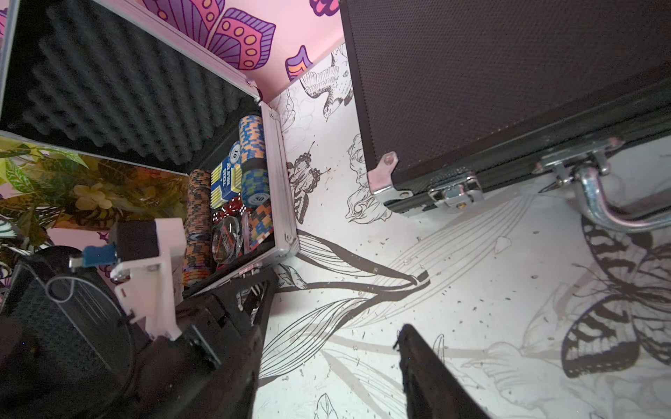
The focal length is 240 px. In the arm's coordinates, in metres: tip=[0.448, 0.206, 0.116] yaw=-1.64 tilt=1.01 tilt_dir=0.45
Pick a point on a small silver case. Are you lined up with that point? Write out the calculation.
Small silver case: pixel (279, 181)
Where the gripper would land, going straight down: (418, 324)
Error right in the picture ≈ -0.139 m
Error up in the picture ≈ 0.138 m
Picture right, in the arm's axes = (cos(yaw), sin(yaw)) = (cos(-1.64), sin(-1.64)) = (-0.069, -0.998)
Picture up, in the arm's axes = (-sin(yaw), cos(yaw)) = (0.998, -0.069)
Move = error right × picture right + error up × picture up = -0.139 × (-0.069, -0.998) + 0.138 × (0.998, -0.069) = (0.147, 0.129) m
New position = tip + move = (0.448, 0.206) + (0.147, 0.129) = (0.595, 0.335) m
Distance to move = √(0.147² + 0.129²) = 0.196 m
Lined up (within 0.02 m)? 0.196 ≥ 0.02, so no
